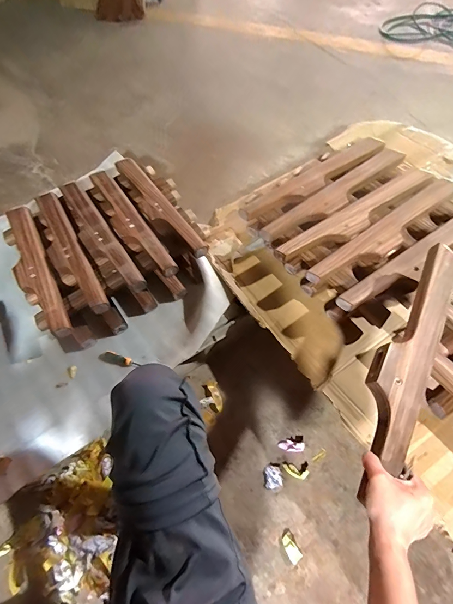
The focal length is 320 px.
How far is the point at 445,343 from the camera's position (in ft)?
2.59

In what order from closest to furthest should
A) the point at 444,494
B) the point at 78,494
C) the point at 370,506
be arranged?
the point at 370,506 → the point at 444,494 → the point at 78,494

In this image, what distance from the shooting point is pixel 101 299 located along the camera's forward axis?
822mm

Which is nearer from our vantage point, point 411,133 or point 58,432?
point 58,432

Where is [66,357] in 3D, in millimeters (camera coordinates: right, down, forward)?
(-437, 153, 868)

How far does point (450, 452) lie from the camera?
2.241 ft

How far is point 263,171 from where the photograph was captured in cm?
151.3

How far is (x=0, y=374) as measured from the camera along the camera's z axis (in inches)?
33.77

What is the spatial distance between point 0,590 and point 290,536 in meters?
0.69

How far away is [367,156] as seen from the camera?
3.579 ft

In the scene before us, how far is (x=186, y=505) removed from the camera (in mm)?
408

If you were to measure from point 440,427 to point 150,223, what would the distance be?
93.3cm

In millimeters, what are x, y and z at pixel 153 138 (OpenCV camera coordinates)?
(-422, -945, 1844)

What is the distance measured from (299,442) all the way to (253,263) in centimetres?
53.3

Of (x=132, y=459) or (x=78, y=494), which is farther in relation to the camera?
(x=78, y=494)

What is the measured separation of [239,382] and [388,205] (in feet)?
2.35

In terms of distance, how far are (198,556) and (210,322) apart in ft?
1.76

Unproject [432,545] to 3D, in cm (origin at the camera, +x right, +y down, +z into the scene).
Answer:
(47.1, 55.9, 73.0)

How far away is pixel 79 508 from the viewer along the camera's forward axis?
803 millimetres

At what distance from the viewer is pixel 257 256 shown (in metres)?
1.02

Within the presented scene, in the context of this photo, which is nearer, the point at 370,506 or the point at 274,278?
the point at 370,506

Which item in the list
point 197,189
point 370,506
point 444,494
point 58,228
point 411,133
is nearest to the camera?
point 370,506

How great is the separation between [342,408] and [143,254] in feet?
2.28
